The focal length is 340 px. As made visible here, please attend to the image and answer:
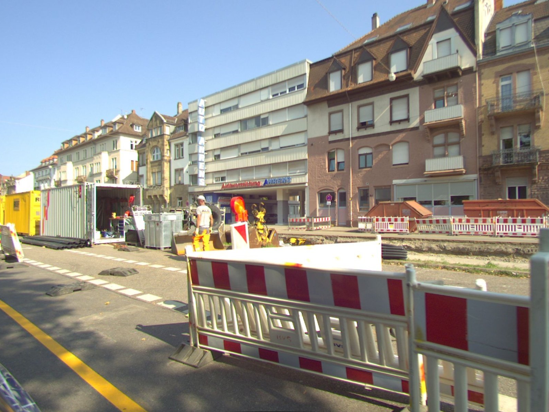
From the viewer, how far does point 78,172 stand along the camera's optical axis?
2825 inches

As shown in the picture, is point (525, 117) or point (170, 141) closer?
point (525, 117)

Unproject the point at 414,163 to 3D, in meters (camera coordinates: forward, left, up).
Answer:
(26.92, -10.99, 3.23)

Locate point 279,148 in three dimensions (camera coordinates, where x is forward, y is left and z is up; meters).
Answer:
(36.16, -0.53, 5.90)

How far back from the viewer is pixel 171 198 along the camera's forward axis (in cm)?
4906

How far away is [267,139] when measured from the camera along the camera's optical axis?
37006mm

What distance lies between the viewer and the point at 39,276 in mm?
7977

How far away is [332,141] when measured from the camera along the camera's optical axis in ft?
104

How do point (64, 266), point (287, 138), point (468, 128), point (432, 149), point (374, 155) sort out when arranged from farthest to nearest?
point (287, 138)
point (374, 155)
point (432, 149)
point (468, 128)
point (64, 266)

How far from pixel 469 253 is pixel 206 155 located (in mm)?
35324

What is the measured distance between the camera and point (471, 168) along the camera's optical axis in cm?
2441

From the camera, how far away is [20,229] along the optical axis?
2079 cm

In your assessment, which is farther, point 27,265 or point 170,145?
point 170,145

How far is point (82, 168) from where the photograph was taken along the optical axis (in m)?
70.7

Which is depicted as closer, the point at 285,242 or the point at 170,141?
the point at 285,242

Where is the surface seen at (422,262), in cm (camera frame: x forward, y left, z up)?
(805, -346, -127)

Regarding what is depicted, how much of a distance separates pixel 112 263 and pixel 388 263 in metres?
7.51

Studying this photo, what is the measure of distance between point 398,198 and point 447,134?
5833 millimetres

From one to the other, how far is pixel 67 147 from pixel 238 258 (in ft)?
278

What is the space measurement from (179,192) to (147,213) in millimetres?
34498

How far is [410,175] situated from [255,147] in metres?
17.6

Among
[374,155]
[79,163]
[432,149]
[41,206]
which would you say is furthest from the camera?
[79,163]

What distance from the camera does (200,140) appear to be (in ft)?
141
